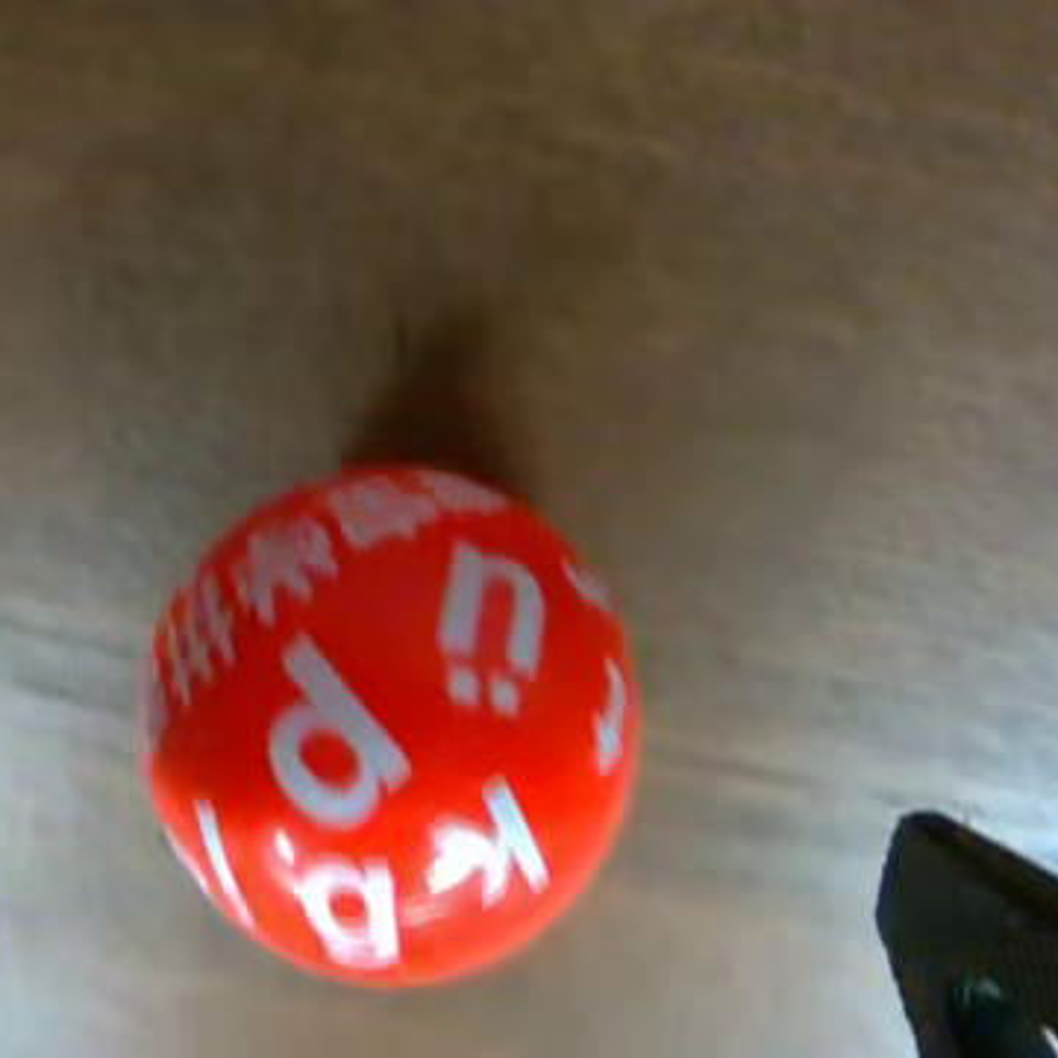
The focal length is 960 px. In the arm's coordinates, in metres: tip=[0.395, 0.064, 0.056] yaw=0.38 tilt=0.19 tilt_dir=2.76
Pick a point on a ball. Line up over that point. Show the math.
Ball: pixel (392, 692)
Going straight down, the gripper lands at: (433, 846)
Error right in the picture ≈ -0.005 m
Error up in the picture ≈ 0.015 m
Picture right, in the arm's axes = (cos(yaw), sin(yaw)) = (cos(0.38), sin(0.38)) = (0.929, 0.371)
Picture up, in the arm's axes = (-sin(yaw), cos(yaw)) = (-0.371, 0.929)
Move = error right · picture right + error up · picture up = -0.005 · (0.929, 0.371) + 0.015 · (-0.371, 0.929) = (-0.010, 0.012) m
New position = tip + move = (0.395, 0.064) + (-0.010, 0.012) = (0.385, 0.076) m
Distance to move = √((-0.010)² + 0.012²) = 0.016 m
Lined up before moving (within 0.02 m)? 0.016 < 0.02, so yes
